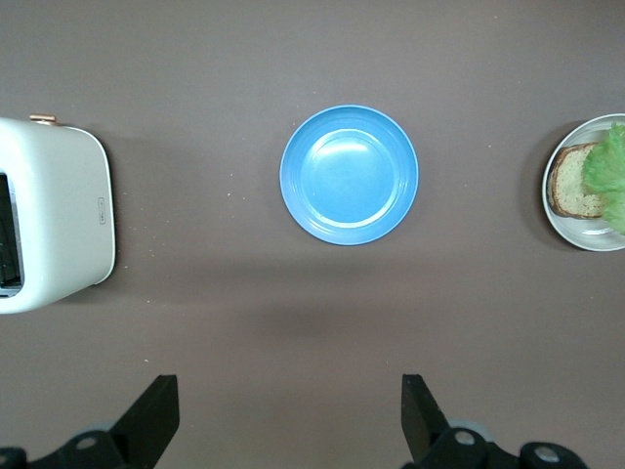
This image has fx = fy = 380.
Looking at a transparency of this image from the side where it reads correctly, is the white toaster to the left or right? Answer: left
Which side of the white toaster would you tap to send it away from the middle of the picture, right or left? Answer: right
